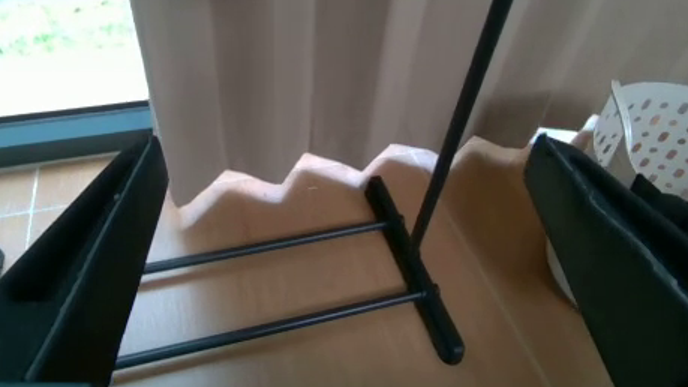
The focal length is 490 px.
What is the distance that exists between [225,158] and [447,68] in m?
0.471

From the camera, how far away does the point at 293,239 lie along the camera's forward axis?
3.359ft

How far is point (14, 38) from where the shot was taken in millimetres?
959

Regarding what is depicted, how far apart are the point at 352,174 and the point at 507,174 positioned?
0.408m

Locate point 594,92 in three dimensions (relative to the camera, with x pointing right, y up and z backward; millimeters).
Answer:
(521, 212, -1036)

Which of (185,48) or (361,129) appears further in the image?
(361,129)

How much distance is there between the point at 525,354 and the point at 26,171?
44.53 inches

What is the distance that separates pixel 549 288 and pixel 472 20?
0.557 meters

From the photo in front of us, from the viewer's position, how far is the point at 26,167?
1089 mm

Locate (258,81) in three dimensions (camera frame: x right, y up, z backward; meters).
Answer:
(-0.159, 0.207, -0.886)

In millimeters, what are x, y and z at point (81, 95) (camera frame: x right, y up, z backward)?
(-613, 229, -1088)

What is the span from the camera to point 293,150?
3.323ft

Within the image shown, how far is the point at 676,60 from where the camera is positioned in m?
1.031

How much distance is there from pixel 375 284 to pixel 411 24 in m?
0.501

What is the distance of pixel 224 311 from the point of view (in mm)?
897

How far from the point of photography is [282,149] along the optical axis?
3.304 feet

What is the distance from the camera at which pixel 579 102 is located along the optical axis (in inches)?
41.31

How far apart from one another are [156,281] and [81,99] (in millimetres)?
497

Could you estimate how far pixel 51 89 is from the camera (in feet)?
3.483

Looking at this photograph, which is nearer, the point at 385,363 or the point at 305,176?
the point at 385,363
